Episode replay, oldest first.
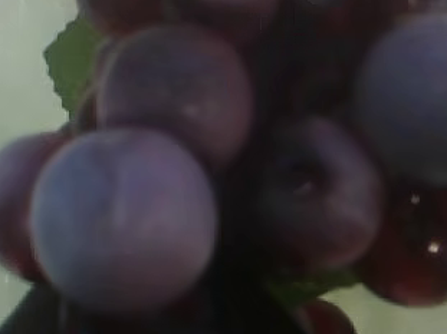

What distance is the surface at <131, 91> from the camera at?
3.3 inches
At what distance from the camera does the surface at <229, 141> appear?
3.4 inches
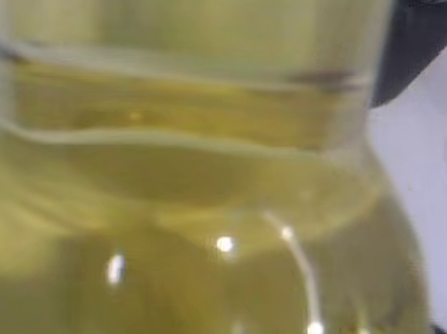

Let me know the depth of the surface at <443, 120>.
16.7 inches
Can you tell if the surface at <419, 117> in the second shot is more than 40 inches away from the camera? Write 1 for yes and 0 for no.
0
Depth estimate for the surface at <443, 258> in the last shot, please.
15.3 inches
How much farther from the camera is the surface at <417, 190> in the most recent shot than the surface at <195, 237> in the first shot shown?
12.8 inches
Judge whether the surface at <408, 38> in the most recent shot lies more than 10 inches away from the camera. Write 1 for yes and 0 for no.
1
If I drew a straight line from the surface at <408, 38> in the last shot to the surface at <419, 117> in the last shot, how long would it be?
3.2 inches
